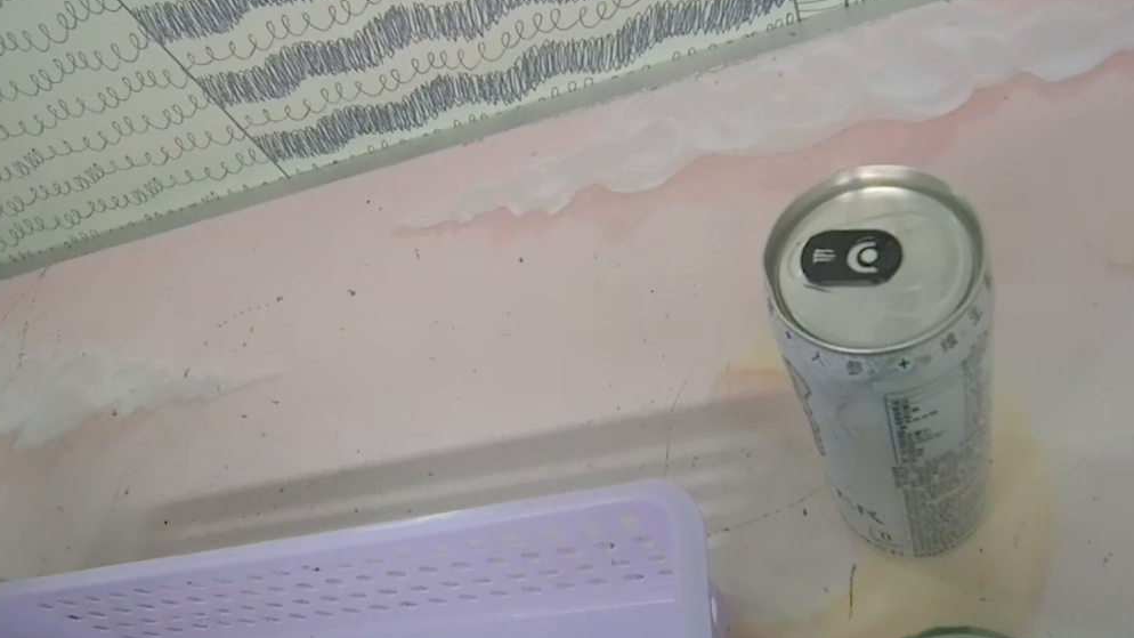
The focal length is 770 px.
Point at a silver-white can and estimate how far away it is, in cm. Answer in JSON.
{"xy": [876, 251], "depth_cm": 19.4}
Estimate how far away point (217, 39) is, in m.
0.524
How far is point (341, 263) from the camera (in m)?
0.515
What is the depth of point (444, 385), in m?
0.422
